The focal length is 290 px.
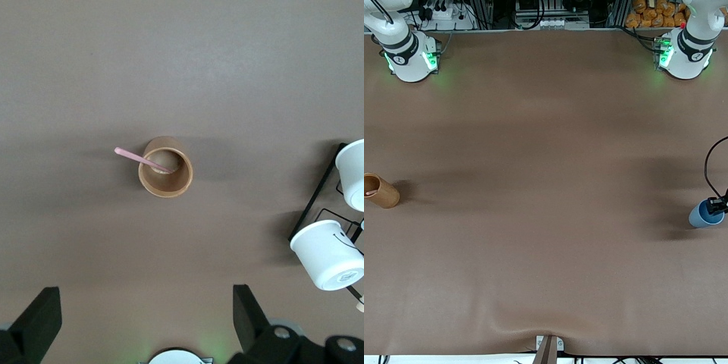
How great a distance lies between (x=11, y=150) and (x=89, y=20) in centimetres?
27.6

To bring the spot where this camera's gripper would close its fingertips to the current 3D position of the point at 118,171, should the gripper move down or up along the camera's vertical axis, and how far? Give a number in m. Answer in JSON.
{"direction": "up", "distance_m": 0.082}

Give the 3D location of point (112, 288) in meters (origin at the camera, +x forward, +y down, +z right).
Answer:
(0.641, 0.236, -0.156)

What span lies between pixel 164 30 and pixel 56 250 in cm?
47.9

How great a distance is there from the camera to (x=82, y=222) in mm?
590

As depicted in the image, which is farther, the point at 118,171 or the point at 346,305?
the point at 346,305

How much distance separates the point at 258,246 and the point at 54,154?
455 millimetres

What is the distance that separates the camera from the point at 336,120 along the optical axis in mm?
561

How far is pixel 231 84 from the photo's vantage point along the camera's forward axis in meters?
0.530

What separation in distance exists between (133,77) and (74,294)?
478 millimetres

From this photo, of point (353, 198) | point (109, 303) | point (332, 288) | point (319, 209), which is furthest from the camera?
point (109, 303)

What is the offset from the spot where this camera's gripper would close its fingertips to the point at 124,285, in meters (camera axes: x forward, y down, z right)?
(0.478, 0.168, -0.108)

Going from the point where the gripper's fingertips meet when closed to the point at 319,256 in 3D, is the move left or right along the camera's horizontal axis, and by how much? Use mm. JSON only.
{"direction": "right", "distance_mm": 241}

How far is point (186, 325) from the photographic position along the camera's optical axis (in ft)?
2.238

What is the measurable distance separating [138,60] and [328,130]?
37.4 cm

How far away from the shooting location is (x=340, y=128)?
22.27 inches

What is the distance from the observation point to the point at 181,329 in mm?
685

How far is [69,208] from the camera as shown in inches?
22.83

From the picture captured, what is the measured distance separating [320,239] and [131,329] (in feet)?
1.528

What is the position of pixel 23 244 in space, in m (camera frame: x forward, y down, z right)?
(0.598, 0.132, -0.333)

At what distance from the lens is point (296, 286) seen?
2.186ft

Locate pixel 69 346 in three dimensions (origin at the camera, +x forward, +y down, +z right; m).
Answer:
(0.683, 0.396, -0.268)

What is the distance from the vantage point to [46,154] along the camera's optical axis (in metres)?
0.546

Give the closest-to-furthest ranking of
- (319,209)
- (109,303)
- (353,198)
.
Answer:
(353,198)
(319,209)
(109,303)

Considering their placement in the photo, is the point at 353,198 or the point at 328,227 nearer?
the point at 353,198

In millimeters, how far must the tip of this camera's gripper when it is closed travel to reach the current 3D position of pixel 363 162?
425

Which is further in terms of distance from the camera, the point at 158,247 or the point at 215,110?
the point at 158,247
